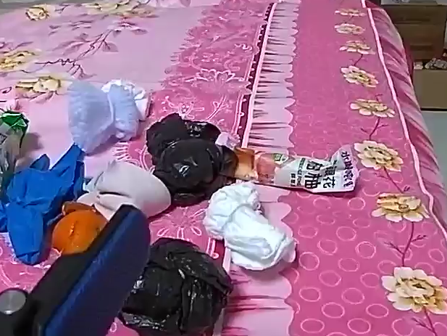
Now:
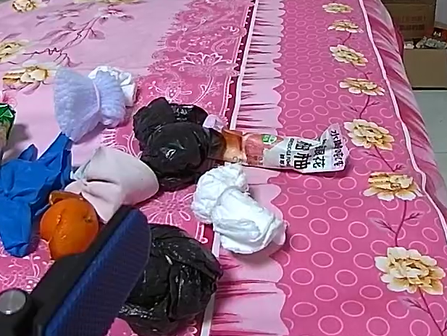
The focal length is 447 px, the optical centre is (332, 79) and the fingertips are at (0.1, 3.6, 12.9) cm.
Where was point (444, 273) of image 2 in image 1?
out of view
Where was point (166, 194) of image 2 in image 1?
[178, 209]
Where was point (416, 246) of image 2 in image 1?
[423, 267]
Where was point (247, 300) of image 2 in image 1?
[256, 315]
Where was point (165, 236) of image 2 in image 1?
[178, 251]
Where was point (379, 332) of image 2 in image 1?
out of view
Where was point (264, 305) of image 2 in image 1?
[272, 321]
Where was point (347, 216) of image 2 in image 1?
[355, 236]
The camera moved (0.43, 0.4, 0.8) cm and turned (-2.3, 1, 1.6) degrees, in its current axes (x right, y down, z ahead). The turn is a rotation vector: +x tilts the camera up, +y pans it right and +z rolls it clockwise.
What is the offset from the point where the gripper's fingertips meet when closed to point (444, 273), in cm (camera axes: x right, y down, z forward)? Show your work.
Match in image 1: out of view, so can't triangulate
Depth: about 30.0 cm
Right of the camera: about 8.3 cm
Down from the camera: about 14.3 cm
From the fingertips = (right, down, depth) - fingertips = (8.3, 14.3, 30.0) - (0.1, 3.6, 12.9) = (8.2, 10.7, 17.1) cm
Is that point where the fingertips would close? no
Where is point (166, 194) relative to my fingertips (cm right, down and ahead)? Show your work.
Match in image 1: (178, 209)
Lens distortion: too large to triangulate
Depth: about 34.4 cm
Right of the camera: about -13.7 cm
Down from the camera: about 9.6 cm
From the fingertips = (right, down, depth) - fingertips = (-13.7, 9.6, 34.4) - (0.1, 3.6, 12.9) = (-13.8, 6.0, 21.5) cm
Is that point where the fingertips would close? no
